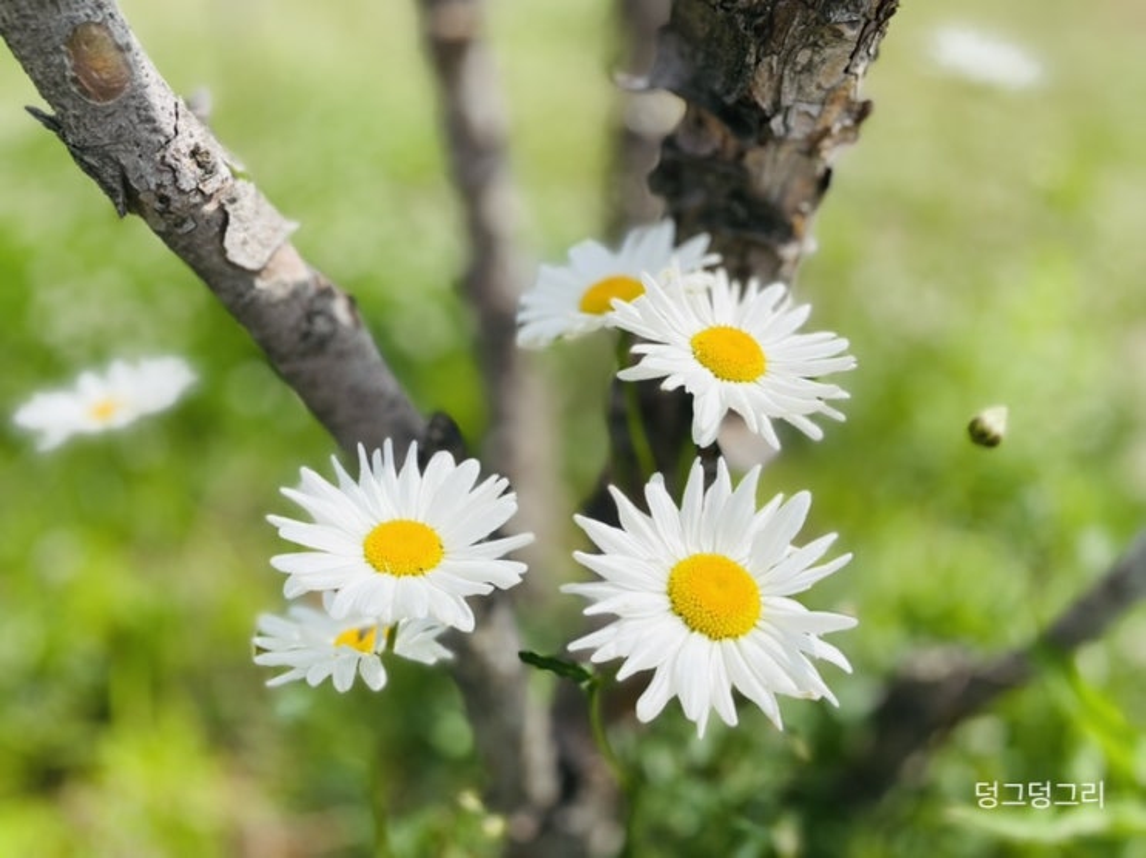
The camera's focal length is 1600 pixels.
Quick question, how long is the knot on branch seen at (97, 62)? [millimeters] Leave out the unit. 15
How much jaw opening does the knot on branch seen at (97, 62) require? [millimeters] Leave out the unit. 10
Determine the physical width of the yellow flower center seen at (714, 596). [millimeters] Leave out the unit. 18
